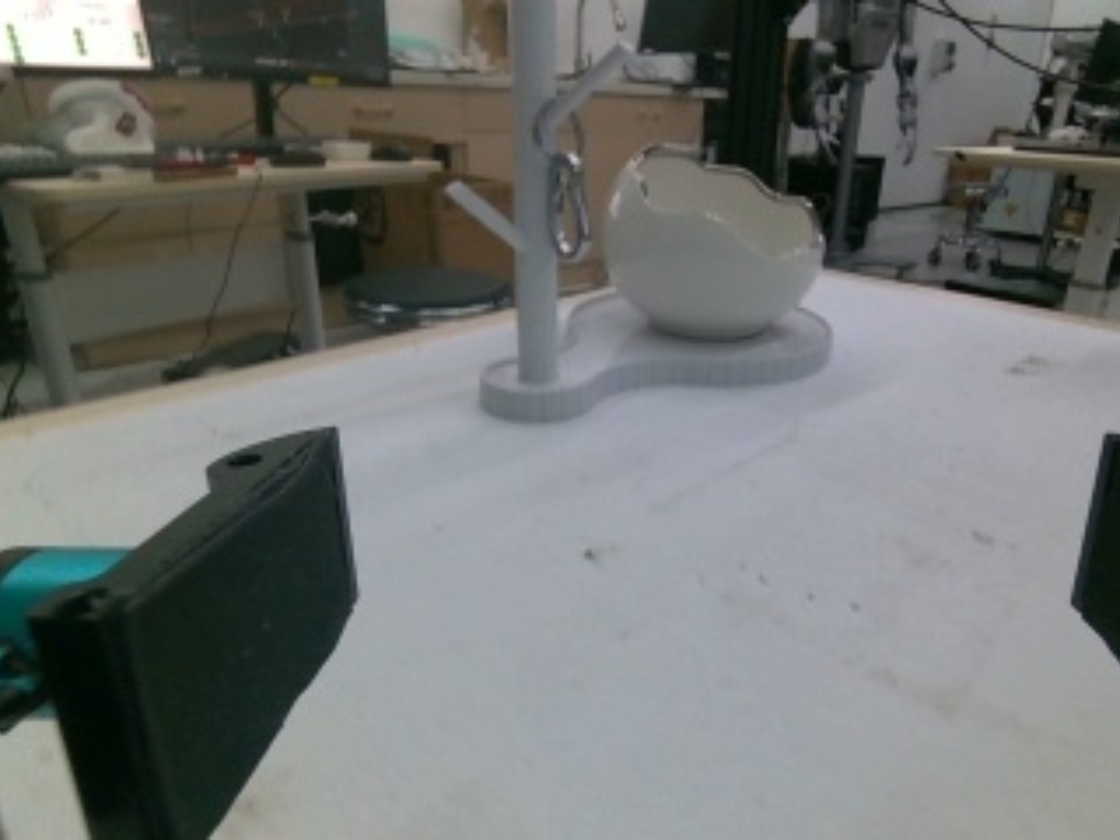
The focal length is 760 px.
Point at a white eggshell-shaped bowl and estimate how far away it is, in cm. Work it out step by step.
Position in the image: (712, 236)
Endpoints: (610, 218), (805, 286)
Apparent span = √((805 − 610)² + (286 − 218)²) = 207 px
Real span ≈ 11.8 cm
Depth = focal length × real span ÷ apparent span = 760 × 11.8 ÷ 207 = 43.3 cm
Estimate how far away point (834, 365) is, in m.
0.463
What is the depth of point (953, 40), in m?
4.106
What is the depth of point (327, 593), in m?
0.084
